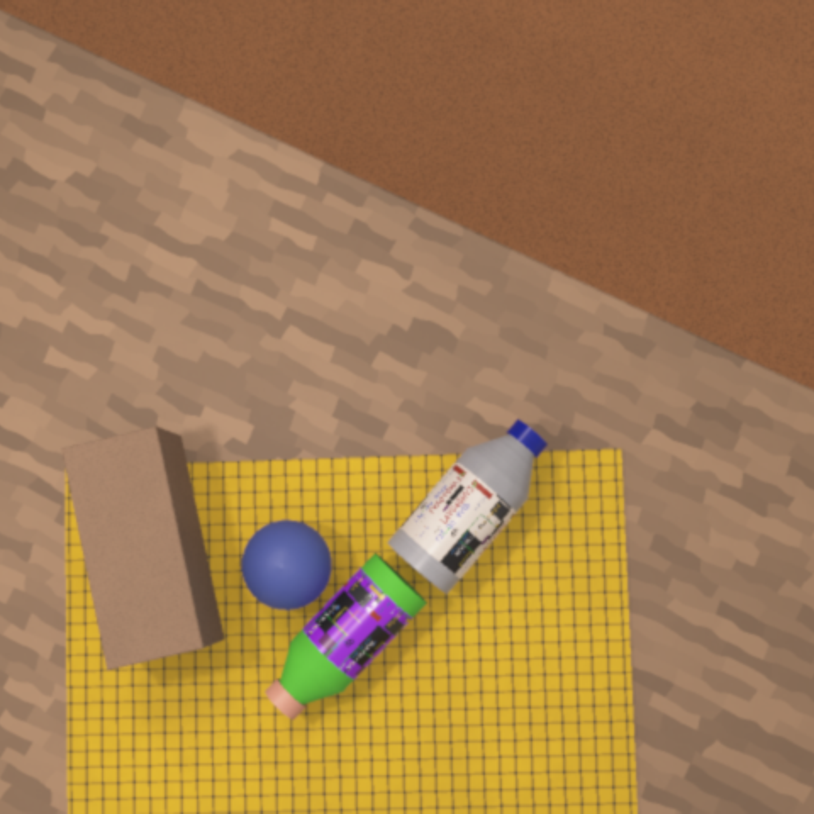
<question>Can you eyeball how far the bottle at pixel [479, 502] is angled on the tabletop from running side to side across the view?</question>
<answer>50 degrees</answer>
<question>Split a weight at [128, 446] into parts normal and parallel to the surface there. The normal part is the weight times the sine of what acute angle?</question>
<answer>90 degrees</answer>
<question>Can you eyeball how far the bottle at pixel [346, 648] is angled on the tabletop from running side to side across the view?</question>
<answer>46 degrees</answer>
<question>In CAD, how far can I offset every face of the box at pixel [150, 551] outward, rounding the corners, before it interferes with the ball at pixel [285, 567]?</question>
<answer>0.029 m</answer>
